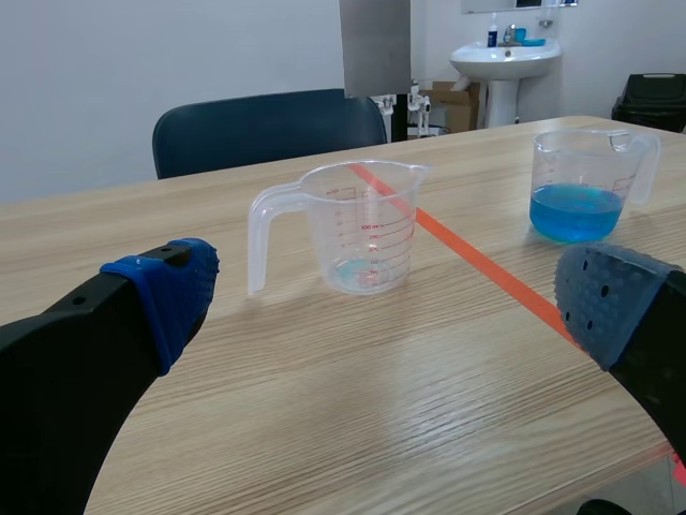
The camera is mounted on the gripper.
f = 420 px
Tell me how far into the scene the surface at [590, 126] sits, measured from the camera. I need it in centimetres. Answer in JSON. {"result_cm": 77.4}
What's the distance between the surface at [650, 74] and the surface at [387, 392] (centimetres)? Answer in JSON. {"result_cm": 275.3}
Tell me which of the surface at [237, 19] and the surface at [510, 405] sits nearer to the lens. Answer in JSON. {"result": "surface at [510, 405]"}
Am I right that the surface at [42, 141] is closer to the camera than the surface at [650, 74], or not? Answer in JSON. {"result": true}
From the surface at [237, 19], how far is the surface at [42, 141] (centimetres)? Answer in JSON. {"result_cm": 69.6}
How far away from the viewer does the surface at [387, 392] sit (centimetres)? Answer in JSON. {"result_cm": 25.0}
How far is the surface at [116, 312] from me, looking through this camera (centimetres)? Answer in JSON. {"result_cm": 7.8}
